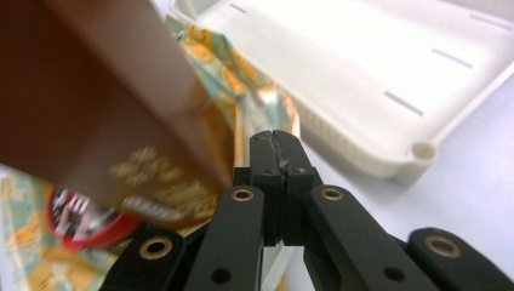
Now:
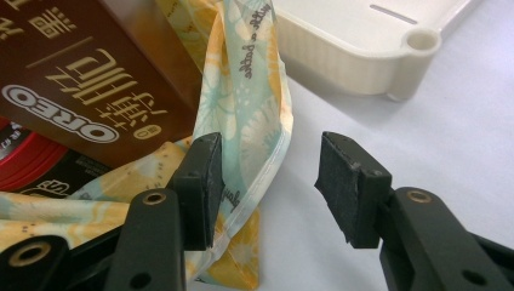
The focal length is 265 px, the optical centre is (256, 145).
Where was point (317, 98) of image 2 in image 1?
[335, 173]
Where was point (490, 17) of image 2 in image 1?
[484, 116]
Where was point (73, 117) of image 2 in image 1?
[159, 207]
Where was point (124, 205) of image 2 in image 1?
hidden
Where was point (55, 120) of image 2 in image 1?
[147, 209]
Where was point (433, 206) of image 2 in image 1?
on the gripper
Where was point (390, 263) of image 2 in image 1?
on the gripper
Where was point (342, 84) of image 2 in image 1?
[357, 165]
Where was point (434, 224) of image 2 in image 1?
on the gripper
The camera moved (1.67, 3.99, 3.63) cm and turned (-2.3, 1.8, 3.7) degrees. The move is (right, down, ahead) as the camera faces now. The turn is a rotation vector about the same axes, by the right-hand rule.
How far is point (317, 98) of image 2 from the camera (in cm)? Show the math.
Same point in image 1: (335, 173)
Lens distortion: small
Corrected for the turn = (335, 173) rotated by (2.3, -1.8, -3.7) degrees = (327, 157)
Disparity in y = 157 − 98 = 59 px
Pixels from centre = 157 − 145 = 12 px
Depth = (focal length × move down − pixels from centre × move ahead) ÷ disparity = (265 × 3.99 − 12 × 3.63) ÷ 59 = (1057.35 − 43.56) ÷ 59 = 1013.79 ÷ 59 = 17.2 cm
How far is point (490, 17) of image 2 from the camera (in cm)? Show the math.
Same point in image 1: (484, 116)
Lens distortion: small
Corrected for the turn = (484, 116) rotated by (2.3, -1.8, -3.7) degrees = (469, 92)
Disparity in y = 92 − 17 = 75 px
Pixels from centre = 92 − 145 = -53 px
Depth = (focal length × move down − pixels from centre × move ahead) ÷ disparity = (265 × 3.99 − (-53) × 3.63) ÷ 75 = (1057.35 − (-192.39)) ÷ 75 = 1249.74 ÷ 75 = 16.7 cm
